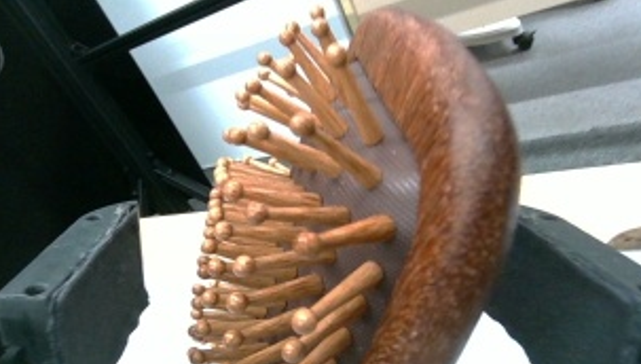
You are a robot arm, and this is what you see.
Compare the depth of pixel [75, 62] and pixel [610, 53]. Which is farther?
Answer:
pixel [610, 53]
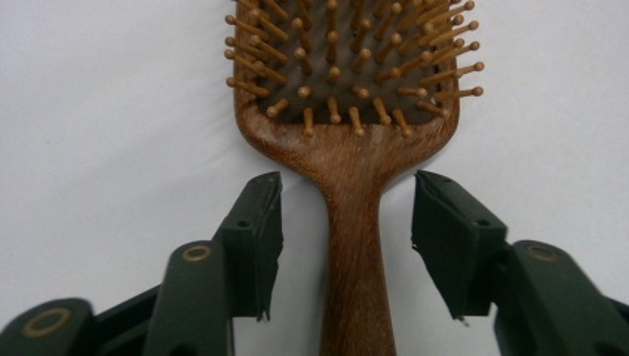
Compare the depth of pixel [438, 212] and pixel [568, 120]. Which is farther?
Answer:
pixel [568, 120]
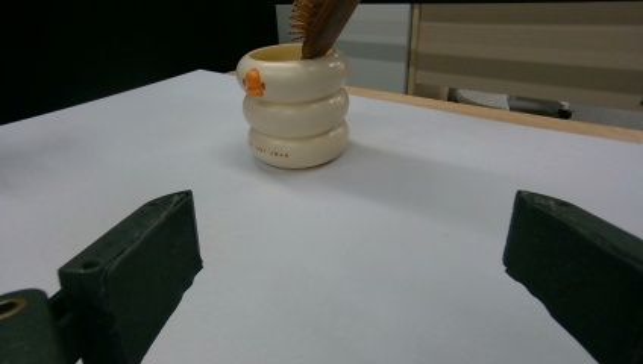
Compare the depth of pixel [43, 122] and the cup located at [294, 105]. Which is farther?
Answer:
pixel [43, 122]
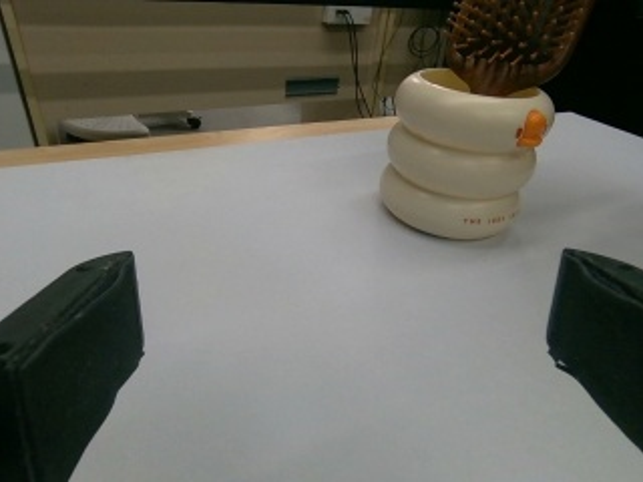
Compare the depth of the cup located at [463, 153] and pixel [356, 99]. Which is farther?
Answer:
pixel [356, 99]
